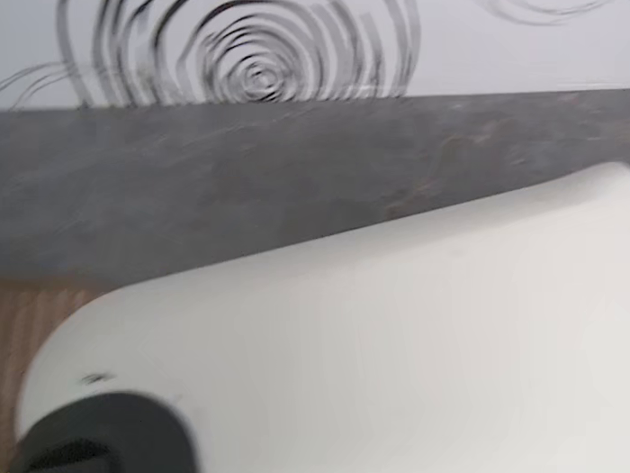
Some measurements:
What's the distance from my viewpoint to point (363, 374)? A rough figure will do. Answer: From the lens, point (363, 374) is about 24cm away.
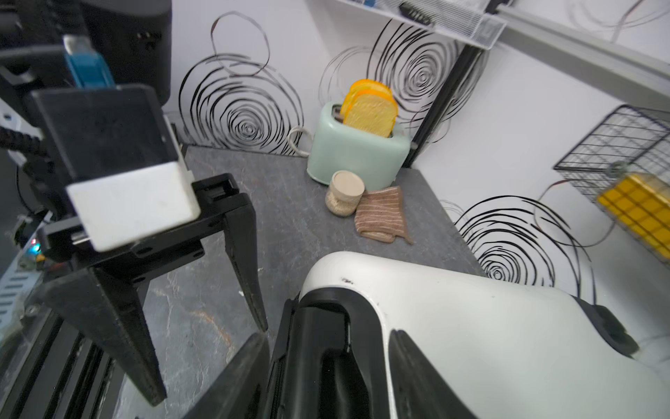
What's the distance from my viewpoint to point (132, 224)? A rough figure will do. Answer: From the lens, point (132, 224) is about 7cm away.
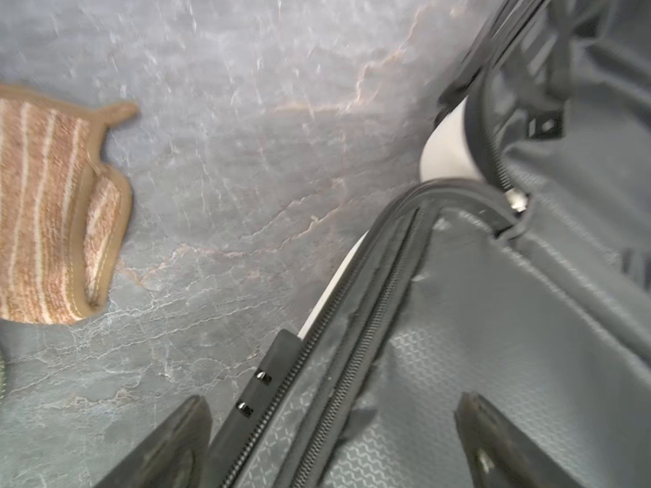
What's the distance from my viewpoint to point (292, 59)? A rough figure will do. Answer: From the lens, point (292, 59) is about 27cm away.
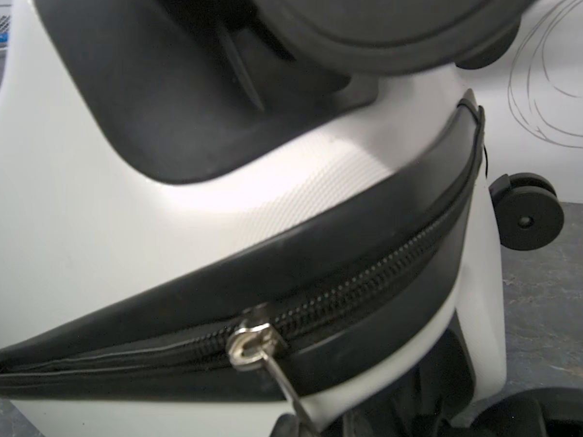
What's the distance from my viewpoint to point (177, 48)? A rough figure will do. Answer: From the lens, point (177, 48) is about 9cm away.
